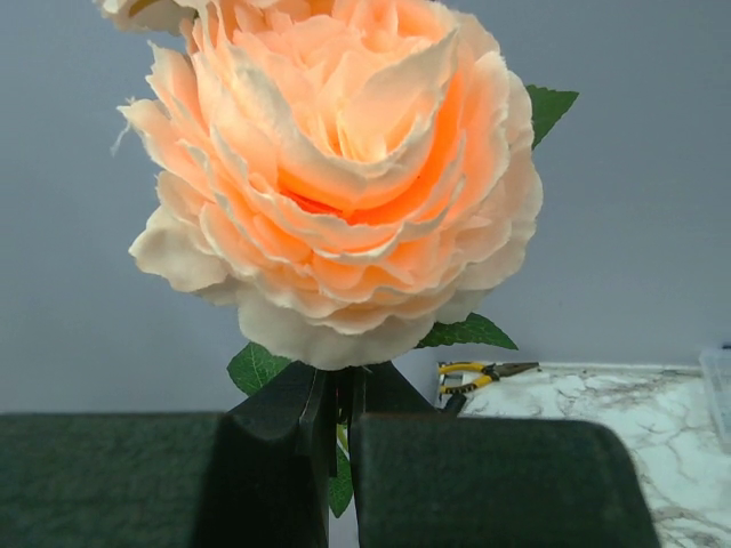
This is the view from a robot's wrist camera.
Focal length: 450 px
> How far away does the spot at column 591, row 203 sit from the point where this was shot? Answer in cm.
About 51.8 cm.
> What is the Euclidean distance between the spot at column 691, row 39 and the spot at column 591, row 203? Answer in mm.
That's roughly 181 mm.
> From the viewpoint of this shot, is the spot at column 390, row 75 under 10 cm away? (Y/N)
Y
